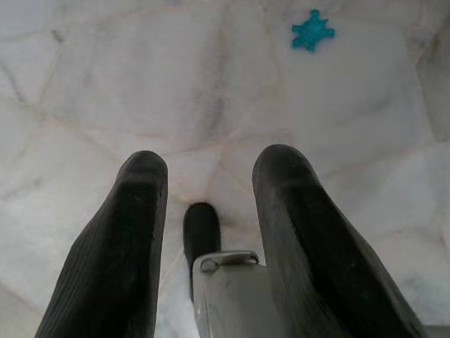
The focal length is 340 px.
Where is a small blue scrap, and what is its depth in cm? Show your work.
Position in the image: (312, 31)
Opposite edges: (292, 46), (327, 20)
Size in pixels = sqrt((327 - 292)^2 + (46 - 20)^2) = 44 px
Physical size: about 9.3 cm
Distance from the camera = focal length * physical size / size in pixels = 340 * 9.3 / 44 = 71.9 cm
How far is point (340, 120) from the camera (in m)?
0.666
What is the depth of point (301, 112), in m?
0.666
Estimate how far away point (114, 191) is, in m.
0.076
